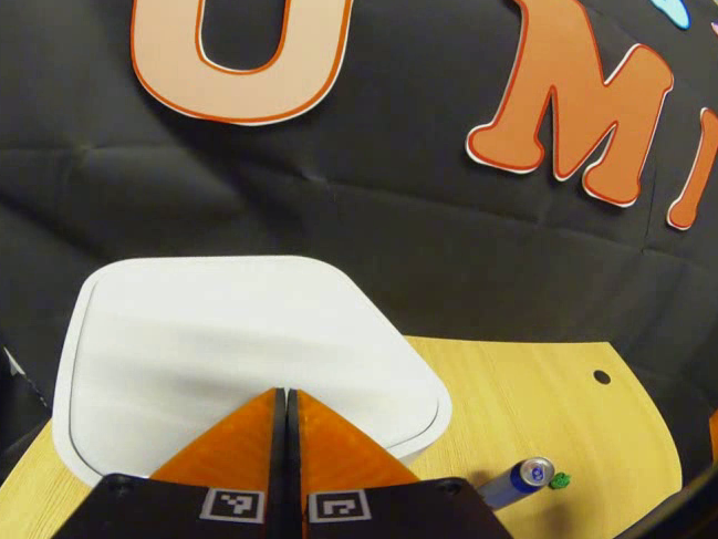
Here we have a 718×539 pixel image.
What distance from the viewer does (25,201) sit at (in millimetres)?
350

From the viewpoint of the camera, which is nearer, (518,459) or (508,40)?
(508,40)

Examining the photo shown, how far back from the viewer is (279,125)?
0.379 m

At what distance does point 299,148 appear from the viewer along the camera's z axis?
401 millimetres

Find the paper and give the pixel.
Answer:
(559, 482)

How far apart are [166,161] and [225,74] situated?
15.5cm

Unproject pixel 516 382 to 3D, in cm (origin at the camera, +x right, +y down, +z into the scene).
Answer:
(33.4, 26.5, 65.1)

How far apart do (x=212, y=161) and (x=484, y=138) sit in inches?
13.90

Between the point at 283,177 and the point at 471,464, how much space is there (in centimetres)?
56.0

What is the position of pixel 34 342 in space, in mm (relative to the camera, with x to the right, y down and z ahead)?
(-628, 194, 473)

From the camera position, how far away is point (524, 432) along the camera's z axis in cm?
53.2

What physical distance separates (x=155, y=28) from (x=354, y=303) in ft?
1.411

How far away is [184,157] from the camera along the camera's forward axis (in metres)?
0.397

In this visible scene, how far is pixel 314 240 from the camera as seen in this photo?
49.3 cm

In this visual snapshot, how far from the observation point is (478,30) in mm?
320

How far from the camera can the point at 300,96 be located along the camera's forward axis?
357mm

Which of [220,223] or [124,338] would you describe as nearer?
[124,338]

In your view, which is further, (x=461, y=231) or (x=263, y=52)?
(x=461, y=231)
